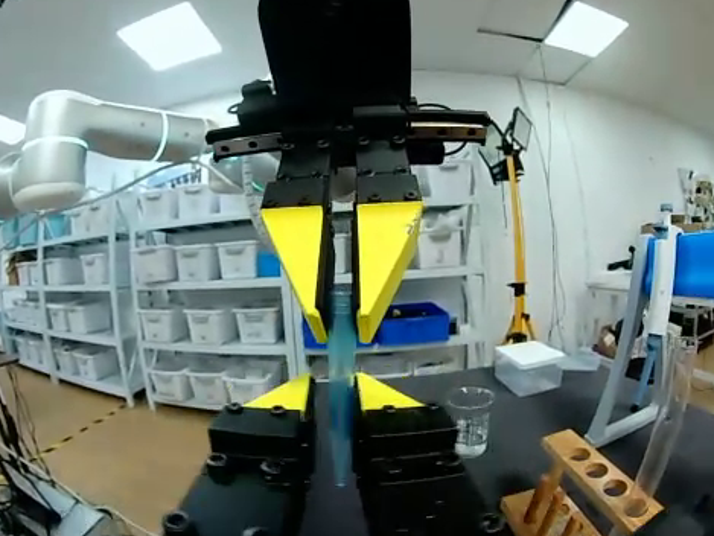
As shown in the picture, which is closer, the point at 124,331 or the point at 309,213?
the point at 309,213

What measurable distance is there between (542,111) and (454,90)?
2.858 ft

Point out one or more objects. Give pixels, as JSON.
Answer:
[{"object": "thin tube", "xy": [340, 346]}, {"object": "test tube", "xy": [667, 414]}]

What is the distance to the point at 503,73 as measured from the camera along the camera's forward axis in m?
2.289

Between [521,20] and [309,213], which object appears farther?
[521,20]

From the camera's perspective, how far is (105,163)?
7.594 feet

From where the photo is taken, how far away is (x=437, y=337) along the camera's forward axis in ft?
5.795

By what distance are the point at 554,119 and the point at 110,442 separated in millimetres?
4232

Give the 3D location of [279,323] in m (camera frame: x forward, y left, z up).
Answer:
(1.966, 0.486, -0.352)

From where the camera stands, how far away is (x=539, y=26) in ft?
5.083

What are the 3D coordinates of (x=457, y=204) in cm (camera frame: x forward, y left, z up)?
(183.0, -60.3, 37.3)

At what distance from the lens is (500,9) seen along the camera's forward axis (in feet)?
4.793

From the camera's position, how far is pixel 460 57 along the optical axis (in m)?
2.094

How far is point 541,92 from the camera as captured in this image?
2299 mm

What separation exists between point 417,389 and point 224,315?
5.346 ft

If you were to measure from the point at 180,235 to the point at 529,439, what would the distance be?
2.639m

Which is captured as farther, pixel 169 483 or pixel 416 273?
pixel 416 273

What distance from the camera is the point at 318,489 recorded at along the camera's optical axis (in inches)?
12.11
